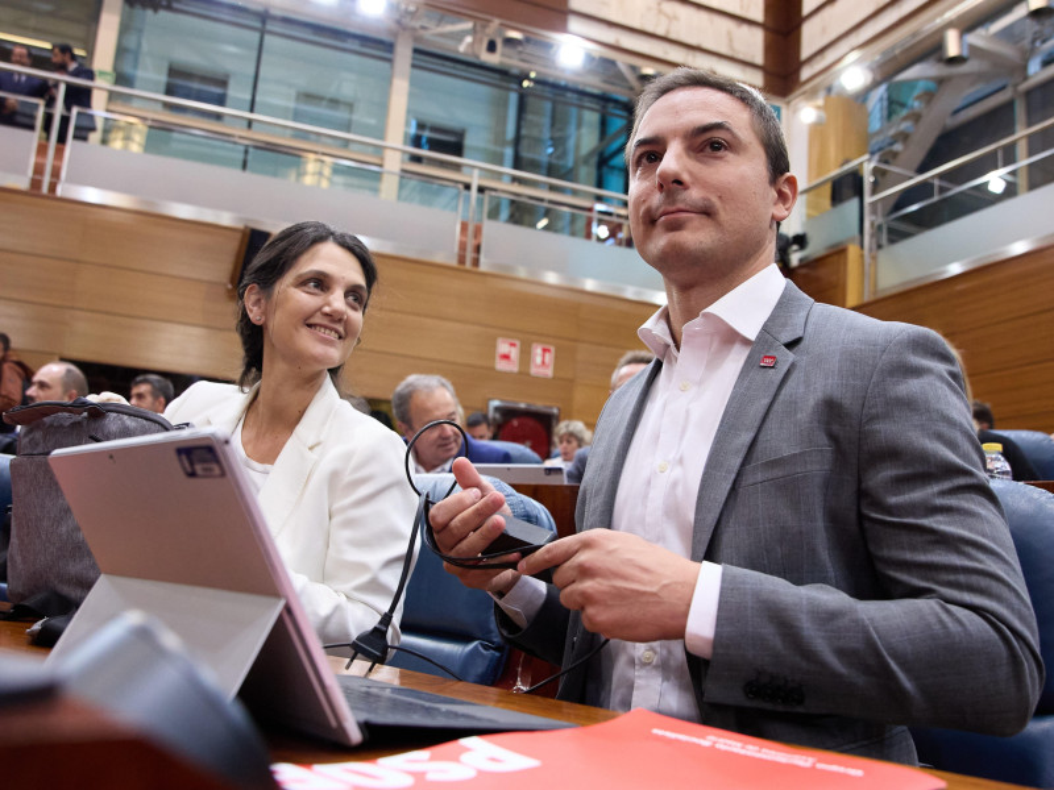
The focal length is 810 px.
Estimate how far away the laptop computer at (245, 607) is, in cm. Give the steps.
Opposite edges: (50, 458), (561, 724)
Physical size ~ 43.5 cm
Apparent size = sqrt((561 - 50)**2 + (724 - 458)**2) = 576 px
Depth = focal length * physical size / apparent size = 810 * 43.5 / 576 = 61.2 cm
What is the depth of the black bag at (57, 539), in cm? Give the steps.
Opposite edges: (156, 412), (35, 639)
Physical size ~ 41.2 cm
Apparent size = sqrt((156 - 35)**2 + (639 - 412)**2) = 257 px
Depth = focal length * physical size / apparent size = 810 * 41.2 / 257 = 129.9 cm
